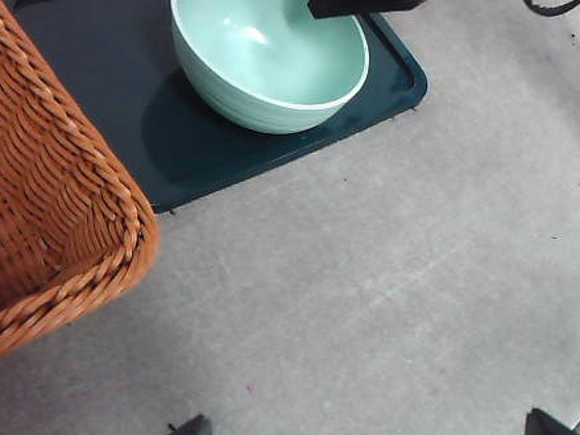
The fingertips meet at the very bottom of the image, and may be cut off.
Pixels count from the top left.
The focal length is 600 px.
In the wrist camera image, the vertical offset of the tray @ x=394, y=79 from the gripper's pointing line is 5.8 centimetres up.
The along-axis distance from the fingertips to the basket @ x=30, y=168 works out to 18.2 centimetres.
Centering the claw on the basket @ x=30, y=168 means moving it 16.3 centimetres to the left and 2.3 centimetres up.
With respect to the fingers, the tray @ x=394, y=79 is located on the right.
To be level with the tray @ x=394, y=79, the gripper must still advance 39.0 centimetres.
